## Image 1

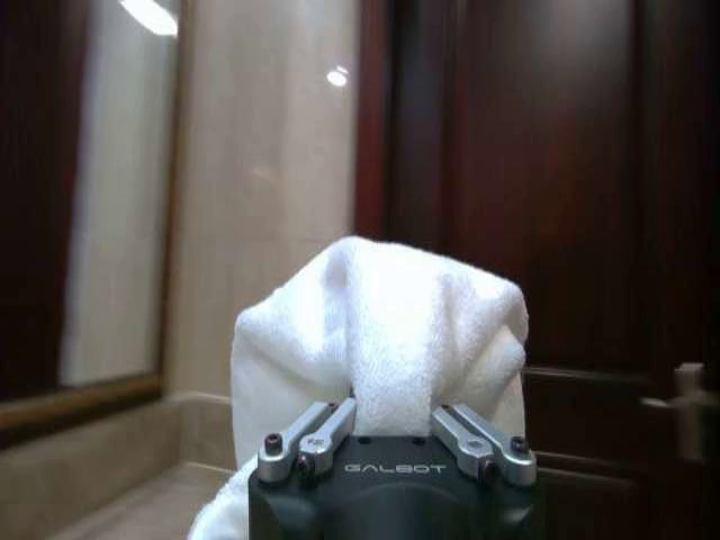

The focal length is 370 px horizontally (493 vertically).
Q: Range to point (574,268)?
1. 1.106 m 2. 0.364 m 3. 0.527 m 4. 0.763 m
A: 4
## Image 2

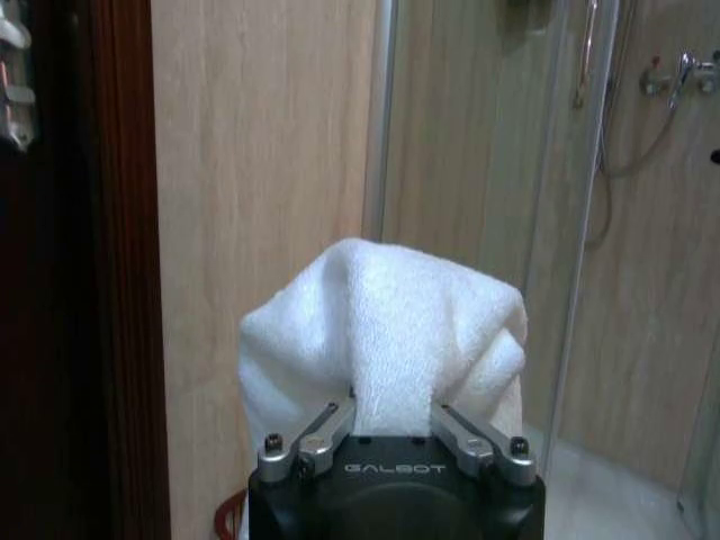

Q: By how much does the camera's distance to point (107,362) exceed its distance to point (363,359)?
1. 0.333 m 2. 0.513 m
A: 1
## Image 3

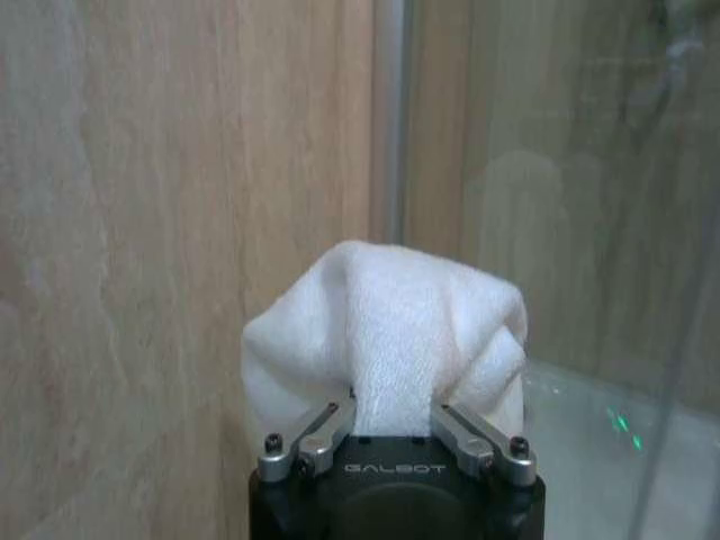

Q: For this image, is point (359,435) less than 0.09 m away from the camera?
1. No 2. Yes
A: 1
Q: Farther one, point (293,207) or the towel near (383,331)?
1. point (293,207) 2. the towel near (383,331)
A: 1
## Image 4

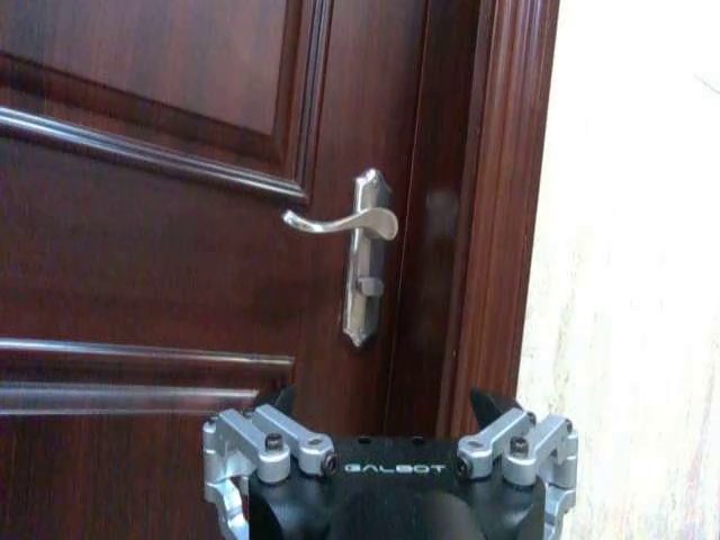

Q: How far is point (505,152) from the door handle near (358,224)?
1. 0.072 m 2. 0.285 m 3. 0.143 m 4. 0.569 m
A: 3
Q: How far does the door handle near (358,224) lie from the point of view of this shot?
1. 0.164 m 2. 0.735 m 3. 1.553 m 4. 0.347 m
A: 4
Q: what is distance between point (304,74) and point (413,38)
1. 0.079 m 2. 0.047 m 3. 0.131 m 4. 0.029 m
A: 3
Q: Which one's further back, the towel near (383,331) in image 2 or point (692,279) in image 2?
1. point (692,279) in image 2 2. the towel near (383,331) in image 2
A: 1
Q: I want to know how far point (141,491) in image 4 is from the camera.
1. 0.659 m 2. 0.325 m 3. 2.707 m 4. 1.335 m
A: 2
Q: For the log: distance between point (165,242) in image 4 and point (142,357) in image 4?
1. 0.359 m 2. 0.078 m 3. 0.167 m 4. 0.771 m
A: 2
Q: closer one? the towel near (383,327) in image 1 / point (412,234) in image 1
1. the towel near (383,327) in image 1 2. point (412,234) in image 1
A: 1
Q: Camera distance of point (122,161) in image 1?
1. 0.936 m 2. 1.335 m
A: 1
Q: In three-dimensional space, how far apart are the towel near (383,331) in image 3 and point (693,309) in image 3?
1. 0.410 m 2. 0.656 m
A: 1
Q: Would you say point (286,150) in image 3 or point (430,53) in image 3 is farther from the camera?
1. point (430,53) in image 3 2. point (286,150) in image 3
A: 1
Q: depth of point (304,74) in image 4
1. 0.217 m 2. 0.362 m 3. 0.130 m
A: 2
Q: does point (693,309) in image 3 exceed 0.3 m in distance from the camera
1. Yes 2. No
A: 1
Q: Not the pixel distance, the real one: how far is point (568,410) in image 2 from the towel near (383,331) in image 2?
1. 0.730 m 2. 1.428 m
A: 2
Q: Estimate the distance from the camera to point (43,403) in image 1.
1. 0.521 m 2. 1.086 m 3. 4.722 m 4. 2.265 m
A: 1
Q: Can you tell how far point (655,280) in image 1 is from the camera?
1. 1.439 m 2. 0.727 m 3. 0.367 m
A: 2
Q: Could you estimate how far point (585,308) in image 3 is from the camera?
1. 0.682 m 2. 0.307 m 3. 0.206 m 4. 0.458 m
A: 4
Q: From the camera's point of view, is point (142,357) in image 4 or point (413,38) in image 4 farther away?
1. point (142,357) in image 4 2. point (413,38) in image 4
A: 2
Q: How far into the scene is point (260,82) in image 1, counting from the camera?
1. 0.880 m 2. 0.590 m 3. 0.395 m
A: 1
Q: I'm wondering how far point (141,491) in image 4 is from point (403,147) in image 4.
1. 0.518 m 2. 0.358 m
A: 2
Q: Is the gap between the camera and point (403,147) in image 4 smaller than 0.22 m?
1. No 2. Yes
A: 1
